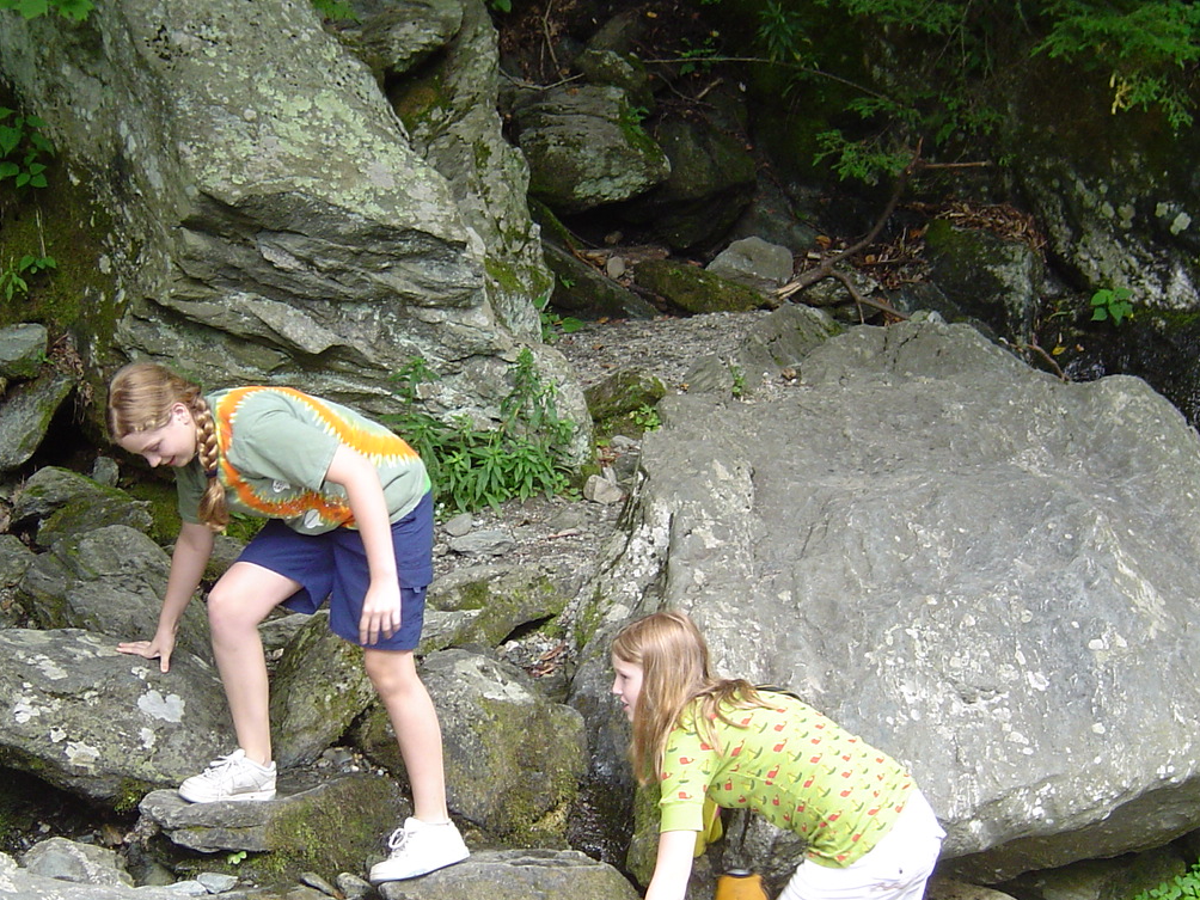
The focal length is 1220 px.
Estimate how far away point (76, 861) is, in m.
3.56
